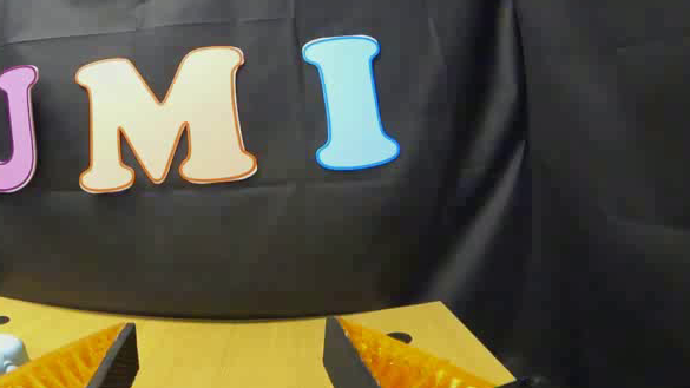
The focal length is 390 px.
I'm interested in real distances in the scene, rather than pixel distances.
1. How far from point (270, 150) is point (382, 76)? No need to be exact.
29cm
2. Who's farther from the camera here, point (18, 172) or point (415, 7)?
point (415, 7)
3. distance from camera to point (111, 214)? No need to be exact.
66cm
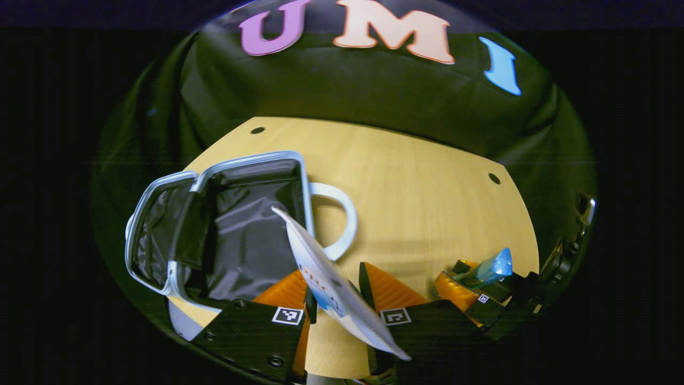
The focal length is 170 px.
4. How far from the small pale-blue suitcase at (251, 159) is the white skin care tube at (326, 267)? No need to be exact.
31cm
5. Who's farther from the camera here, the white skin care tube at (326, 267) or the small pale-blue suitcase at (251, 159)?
the small pale-blue suitcase
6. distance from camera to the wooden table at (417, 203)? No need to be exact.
33cm
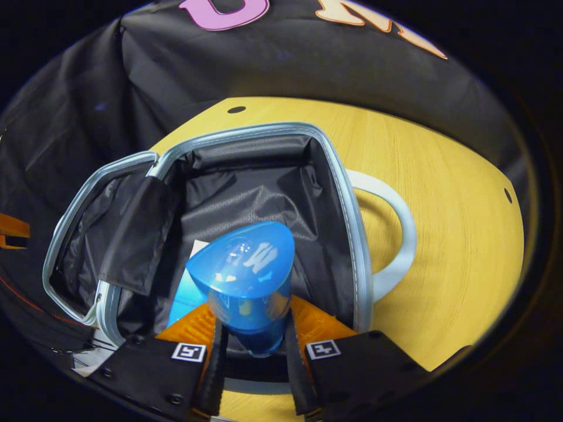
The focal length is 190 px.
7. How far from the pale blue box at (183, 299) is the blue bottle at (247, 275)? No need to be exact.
14cm
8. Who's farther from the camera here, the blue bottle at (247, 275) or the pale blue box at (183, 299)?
the pale blue box
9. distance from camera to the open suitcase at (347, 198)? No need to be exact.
15cm
